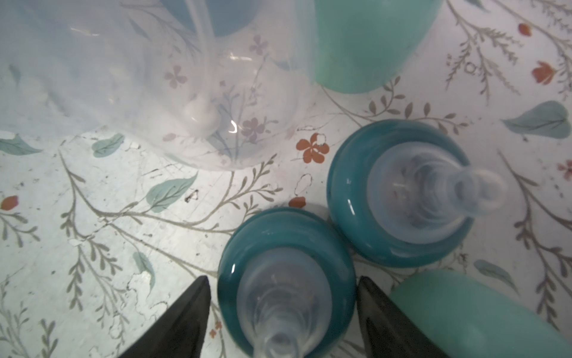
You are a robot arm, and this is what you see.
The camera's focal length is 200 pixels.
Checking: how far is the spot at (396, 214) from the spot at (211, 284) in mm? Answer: about 99 millimetres
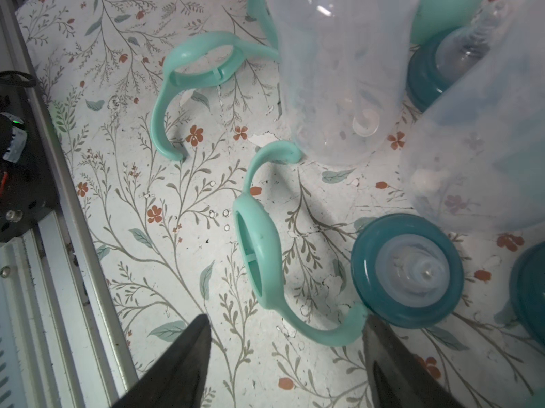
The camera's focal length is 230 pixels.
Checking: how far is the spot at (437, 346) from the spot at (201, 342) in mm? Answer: about 148 millimetres
